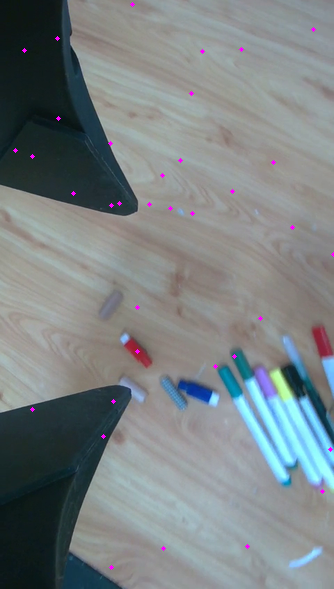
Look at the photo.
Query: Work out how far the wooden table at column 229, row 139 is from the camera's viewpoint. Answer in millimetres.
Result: ~345 millimeters.
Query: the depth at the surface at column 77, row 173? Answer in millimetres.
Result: ~104 millimeters.
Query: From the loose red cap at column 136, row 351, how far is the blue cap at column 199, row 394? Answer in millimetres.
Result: ~74 millimeters.
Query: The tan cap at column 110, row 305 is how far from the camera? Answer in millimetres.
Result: ~316 millimeters.
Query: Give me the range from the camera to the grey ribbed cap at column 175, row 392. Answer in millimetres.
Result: ~298 millimeters.
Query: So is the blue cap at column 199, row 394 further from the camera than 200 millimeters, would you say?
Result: Yes.
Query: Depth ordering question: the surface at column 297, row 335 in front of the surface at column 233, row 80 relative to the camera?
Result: Yes.
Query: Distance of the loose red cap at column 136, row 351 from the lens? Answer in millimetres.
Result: ~301 millimeters.
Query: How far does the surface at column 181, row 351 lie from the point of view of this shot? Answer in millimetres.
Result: ~311 millimeters.
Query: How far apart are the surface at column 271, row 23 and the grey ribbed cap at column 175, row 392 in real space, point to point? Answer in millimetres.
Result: ~453 millimeters.
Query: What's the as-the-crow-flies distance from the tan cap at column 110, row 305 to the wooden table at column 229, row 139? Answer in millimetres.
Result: ~234 millimeters.
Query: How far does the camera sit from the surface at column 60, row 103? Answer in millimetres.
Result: ~68 millimeters.
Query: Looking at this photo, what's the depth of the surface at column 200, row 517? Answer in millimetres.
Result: ~287 millimeters.
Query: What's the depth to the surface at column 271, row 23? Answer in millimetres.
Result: ~365 millimeters.
